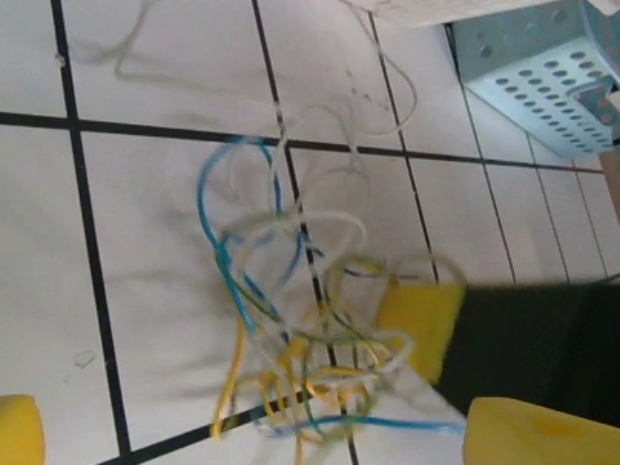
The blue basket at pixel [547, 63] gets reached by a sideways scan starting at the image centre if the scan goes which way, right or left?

Right

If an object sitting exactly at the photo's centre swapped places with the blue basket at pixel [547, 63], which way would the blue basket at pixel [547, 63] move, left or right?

Left

